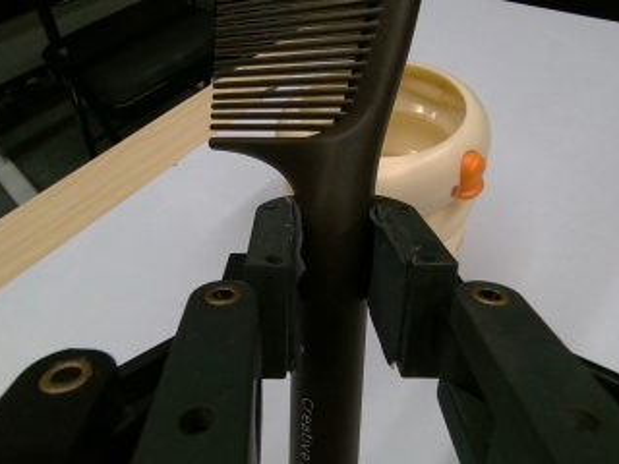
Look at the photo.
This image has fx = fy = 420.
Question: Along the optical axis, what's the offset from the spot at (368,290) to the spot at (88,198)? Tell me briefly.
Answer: by 25 centimeters

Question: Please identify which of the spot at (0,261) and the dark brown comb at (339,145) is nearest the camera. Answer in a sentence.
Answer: The closer one is the dark brown comb at (339,145).

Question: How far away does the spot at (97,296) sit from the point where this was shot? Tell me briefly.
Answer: Estimated at 26 centimeters.

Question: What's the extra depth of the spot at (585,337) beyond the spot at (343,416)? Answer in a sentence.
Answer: The spot at (585,337) is farther by 12 centimeters.

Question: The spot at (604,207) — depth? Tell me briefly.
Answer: Close to 27 centimeters.

